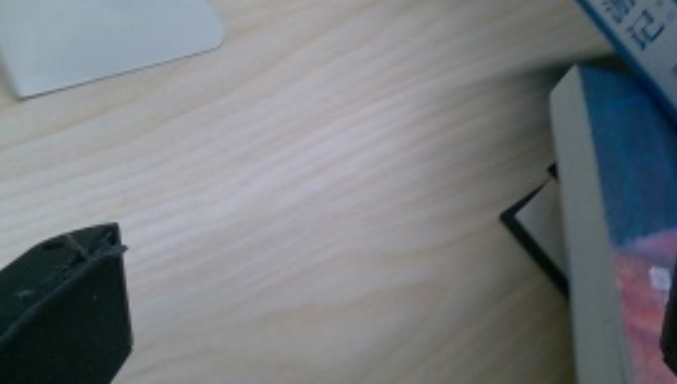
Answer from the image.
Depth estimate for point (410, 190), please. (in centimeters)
22 cm
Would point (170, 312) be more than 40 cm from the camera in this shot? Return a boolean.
false
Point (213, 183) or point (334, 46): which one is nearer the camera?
point (213, 183)
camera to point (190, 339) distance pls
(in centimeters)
17 cm
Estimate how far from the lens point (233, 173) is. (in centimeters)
21 cm
